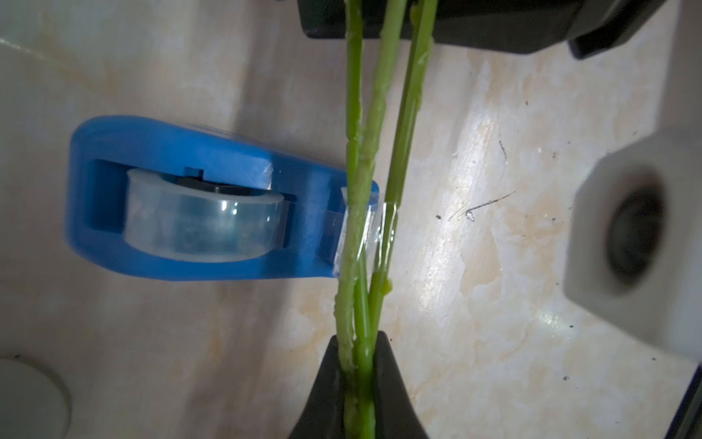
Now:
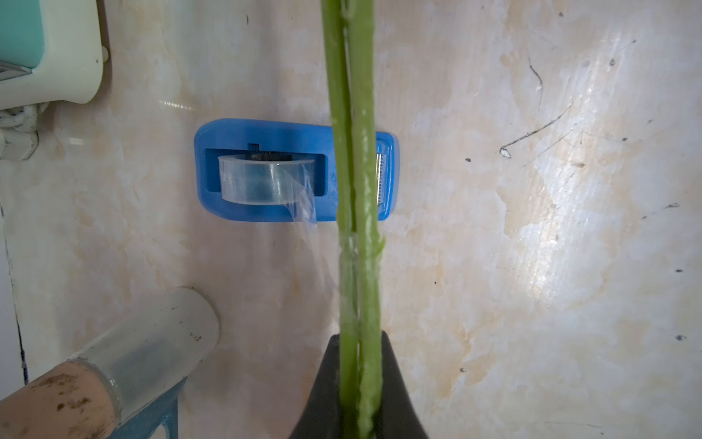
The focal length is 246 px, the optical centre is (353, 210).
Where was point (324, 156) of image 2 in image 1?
[294, 197]
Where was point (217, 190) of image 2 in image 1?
[111, 228]
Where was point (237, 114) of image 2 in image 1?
[153, 102]
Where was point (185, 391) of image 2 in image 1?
out of view
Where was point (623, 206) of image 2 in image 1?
[545, 273]
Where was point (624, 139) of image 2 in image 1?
[553, 219]
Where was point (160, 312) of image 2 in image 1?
out of view
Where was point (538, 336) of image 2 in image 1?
[474, 386]
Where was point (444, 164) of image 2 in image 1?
[416, 217]
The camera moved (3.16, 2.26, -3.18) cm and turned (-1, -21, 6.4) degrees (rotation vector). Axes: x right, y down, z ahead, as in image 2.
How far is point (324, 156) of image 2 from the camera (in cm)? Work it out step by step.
Same point in image 1: (294, 197)
Lens distortion: small
With the camera's turn undone = (294, 197) rotated by (1, 21, -6.4) degrees = (384, 194)
Parallax in x = 384 − 324 = 60 px
Pixels from centre = 384 − 353 = 31 px
Depth = (focal length × move right − pixels from centre × move ahead) ÷ parallax = (246 × 3.16 − 31 × (-3.18)) ÷ 60 = (777.36 − (-98.58)) ÷ 60 = 875.94 ÷ 60 = 14.6 cm
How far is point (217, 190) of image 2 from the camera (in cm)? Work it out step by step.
Same point in image 1: (111, 228)
Lens distortion: small
With the camera's turn undone = (111, 228) rotated by (1, 21, -6.4) degrees = (248, 237)
Parallax in y = 237 − 190 = 47 px
Pixels from centre = 237 − 210 = 27 px
Depth = (focal length × move down − pixels from centre × move ahead) ÷ parallax = (246 × 2.26 − 27 × (-3.18)) ÷ 47 = (555.96 − (-85.86)) ÷ 47 = 641.82 ÷ 47 = 13.7 cm
